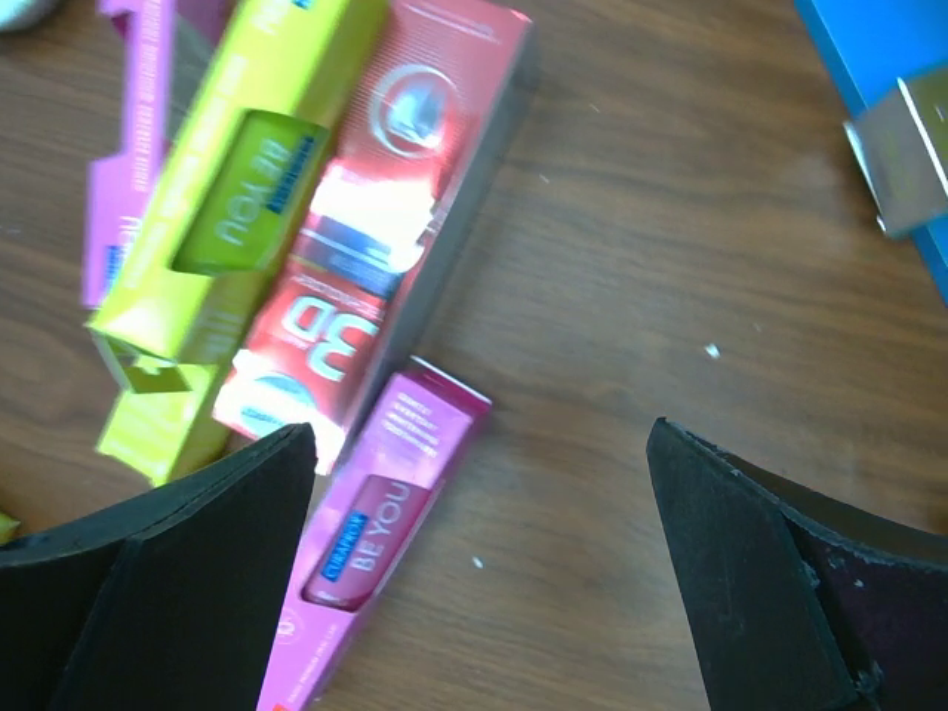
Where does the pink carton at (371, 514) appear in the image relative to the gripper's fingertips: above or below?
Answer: Below.
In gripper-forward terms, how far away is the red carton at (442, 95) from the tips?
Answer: 5.5in.
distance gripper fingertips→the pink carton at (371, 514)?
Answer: 4.5in.
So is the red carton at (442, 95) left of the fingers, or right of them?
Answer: Left.
